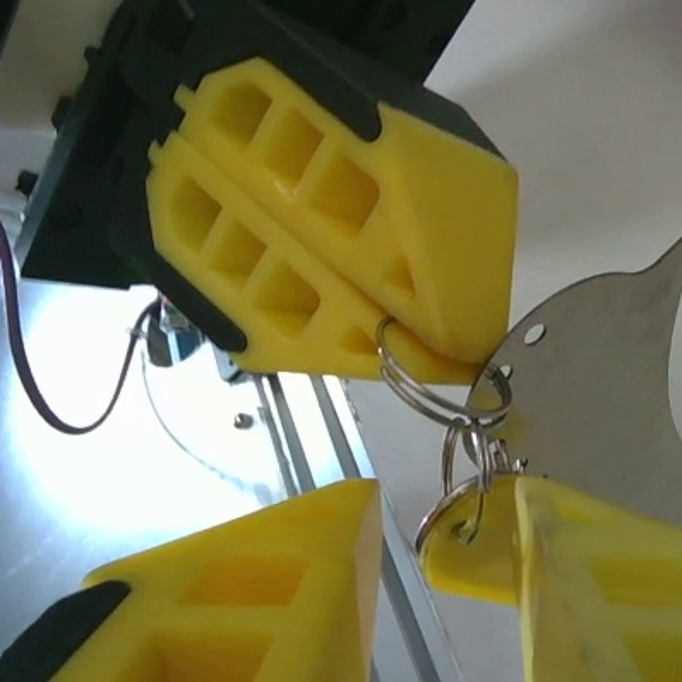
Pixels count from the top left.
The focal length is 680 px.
Query: The gripper tips — how far from the silver tag? Roughly is fine. Say it as you would aloud.
Result: forty-one millimetres
